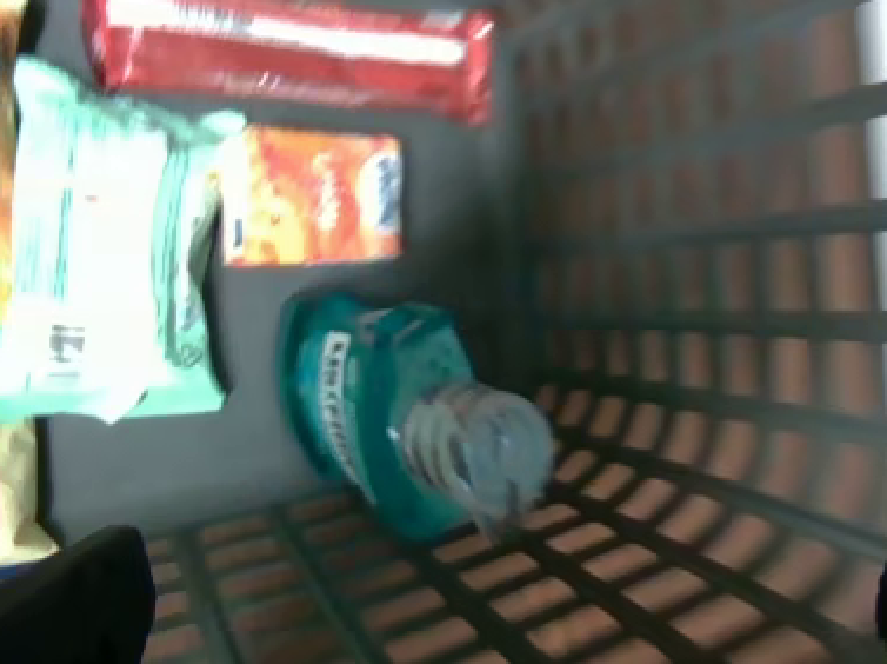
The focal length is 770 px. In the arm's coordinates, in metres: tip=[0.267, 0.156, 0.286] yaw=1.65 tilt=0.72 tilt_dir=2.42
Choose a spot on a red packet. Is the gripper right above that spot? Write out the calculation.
Red packet: pixel (283, 38)
Spot straight below the gripper: (178, 396)
Offset right in the image ≈ 0.039 m
Offset up in the image ≈ 0.150 m
Image right, in the arm's axes = (cos(yaw), sin(yaw)) = (cos(1.65), sin(1.65)) = (-0.079, 0.997)
Image up, in the arm's axes = (-sin(yaw), cos(yaw)) = (-0.997, -0.079)
Move = offset right × image right + offset up × image up = 0.039 × (-0.079, 0.997) + 0.150 × (-0.997, -0.079) = (-0.153, 0.027) m
Target = tip + move = (0.267, 0.156) + (-0.153, 0.027) = (0.114, 0.183) m
Distance to move = √((-0.153)² + 0.027²) = 0.155 m
Lined up (within 0.02 m)? 0.155 ≥ 0.02, so no
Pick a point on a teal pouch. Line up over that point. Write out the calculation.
Teal pouch: pixel (391, 408)
Spot straight below the gripper: (178, 396)
Offset right in the image ≈ 0.044 m
Offset up in the image ≈ 0.004 m
Image right, in the arm's axes = (cos(yaw), sin(yaw)) = (cos(1.65), sin(1.65)) = (-0.079, 0.997)
Image up, in the arm's axes = (-sin(yaw), cos(yaw)) = (-0.997, -0.079)
Move = offset right × image right + offset up × image up = 0.044 × (-0.079, 0.997) + 0.004 × (-0.997, -0.079) = (-0.007, 0.044) m
Target = tip + move = (0.267, 0.156) + (-0.007, 0.044) = (0.260, 0.200) m
Distance to move = √((-0.007)² + 0.044²) = 0.045 m
Already lined up (within 0.02 m)? 0.045 ≥ 0.02, so no
